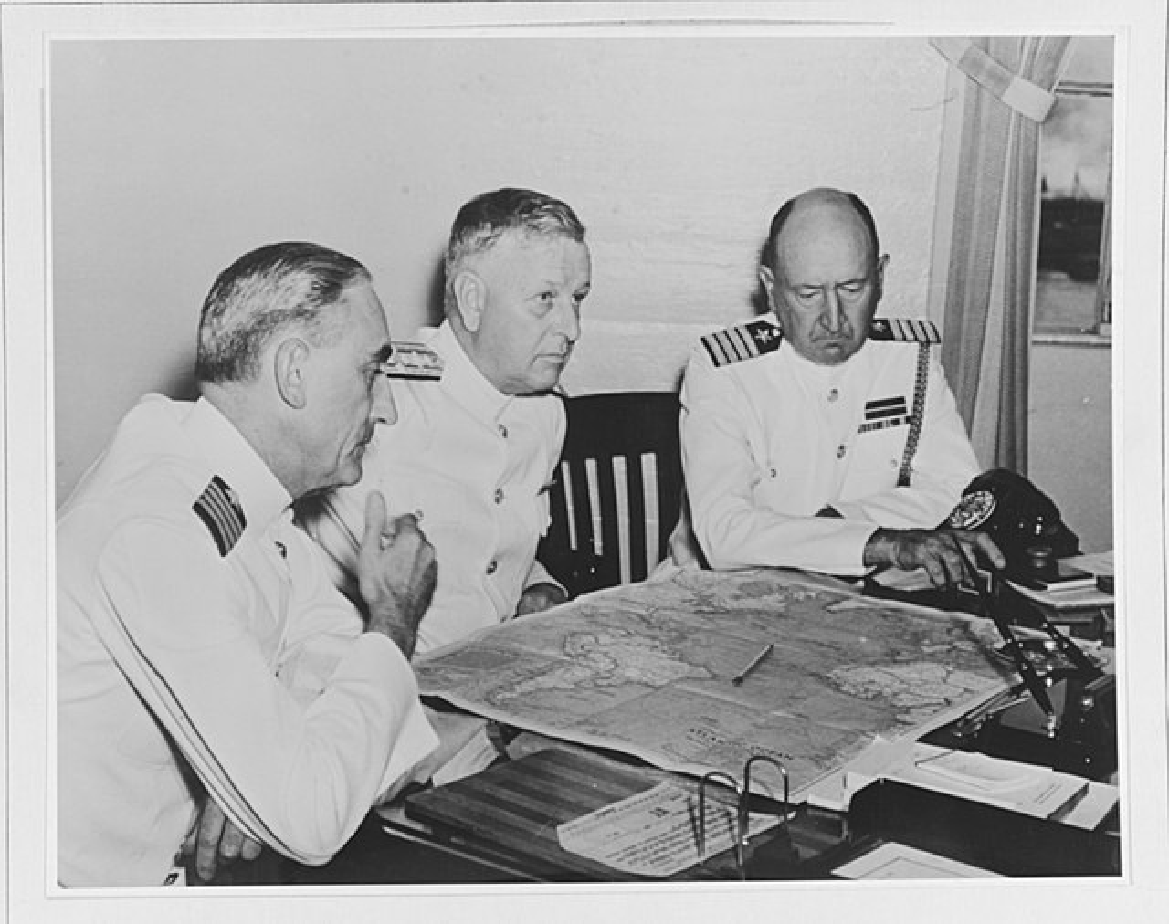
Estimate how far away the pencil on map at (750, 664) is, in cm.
202.1
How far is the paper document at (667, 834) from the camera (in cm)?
178.1
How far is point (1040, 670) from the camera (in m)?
1.98
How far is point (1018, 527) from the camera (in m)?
2.16
